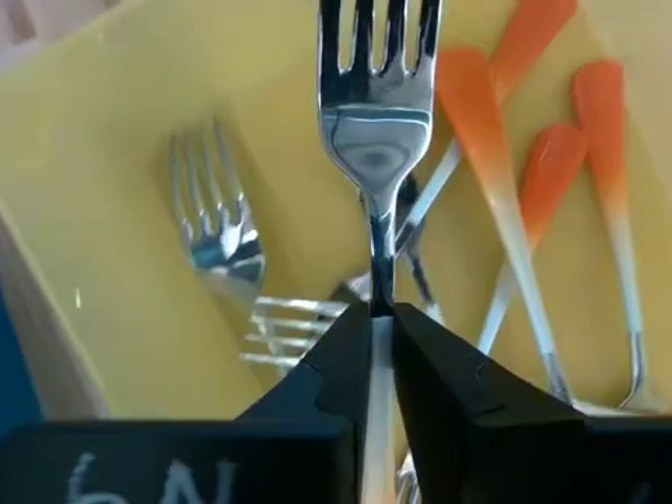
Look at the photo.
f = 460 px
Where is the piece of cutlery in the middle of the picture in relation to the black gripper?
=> It is held between the two black fingers of the gripper.
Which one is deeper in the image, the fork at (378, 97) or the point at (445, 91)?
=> The point at (445, 91).
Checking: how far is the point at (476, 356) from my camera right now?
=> 78mm.
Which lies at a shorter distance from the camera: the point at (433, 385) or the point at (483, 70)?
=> The point at (433, 385).
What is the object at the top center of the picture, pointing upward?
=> A metal fork
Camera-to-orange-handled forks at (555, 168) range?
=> 162mm.
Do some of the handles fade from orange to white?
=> Yes, they do
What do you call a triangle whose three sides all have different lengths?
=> It is called a scalene triangle.
